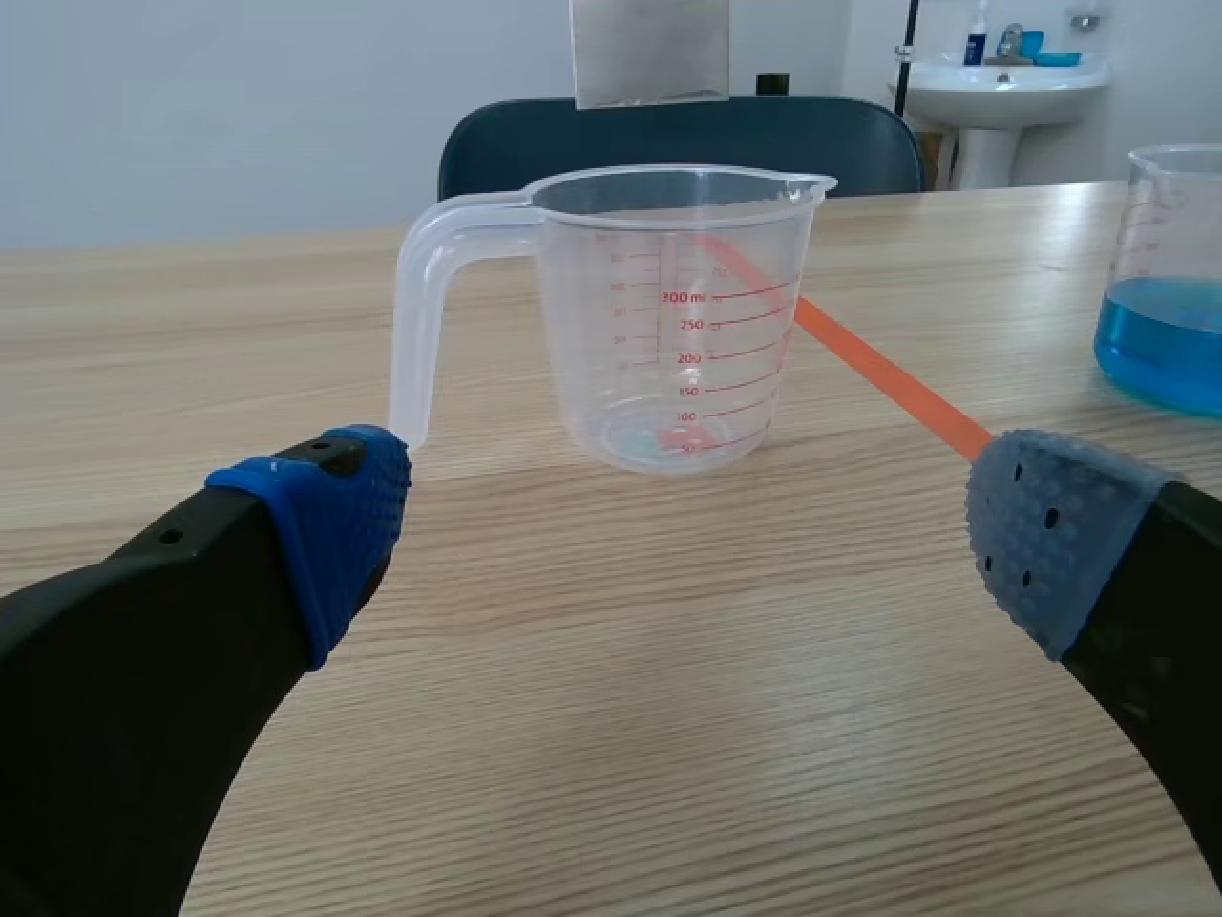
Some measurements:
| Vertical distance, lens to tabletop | 13.4 centimeters |
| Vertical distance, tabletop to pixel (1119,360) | 1.5 centimeters |
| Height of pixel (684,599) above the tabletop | 0.0 centimeters |
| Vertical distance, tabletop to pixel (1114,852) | 0.0 centimeters |
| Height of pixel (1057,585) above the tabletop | 7.1 centimeters |
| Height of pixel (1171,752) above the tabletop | 6.2 centimeters |
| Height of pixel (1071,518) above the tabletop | 8.1 centimeters |
